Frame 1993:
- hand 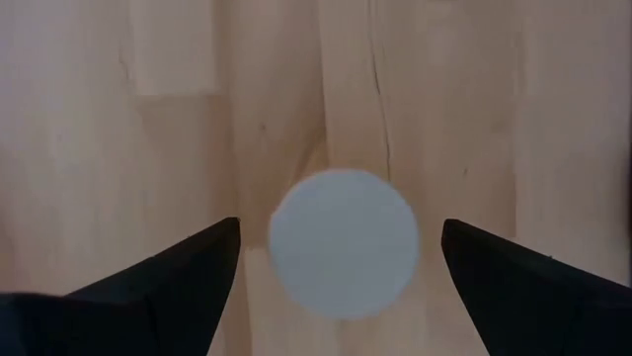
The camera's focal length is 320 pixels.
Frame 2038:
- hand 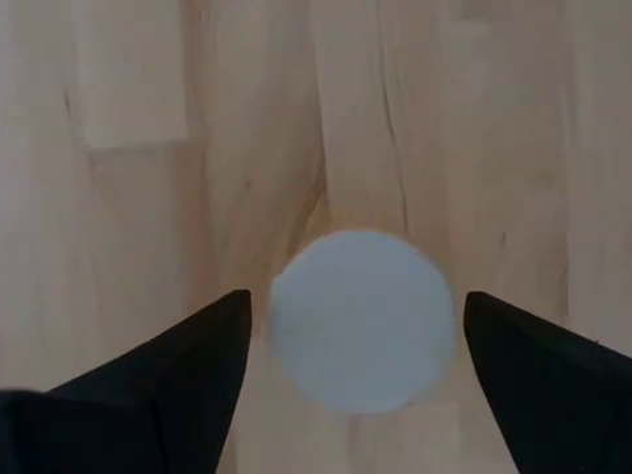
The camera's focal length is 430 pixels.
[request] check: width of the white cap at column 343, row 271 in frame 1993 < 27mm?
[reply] No
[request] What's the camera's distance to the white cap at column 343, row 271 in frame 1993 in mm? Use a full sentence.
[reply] Looking through the camera, the white cap at column 343, row 271 in frame 1993 is about 96mm away.
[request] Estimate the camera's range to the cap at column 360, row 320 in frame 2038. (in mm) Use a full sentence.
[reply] Along the camera's viewing axis, the cap at column 360, row 320 in frame 2038 is 105mm out.
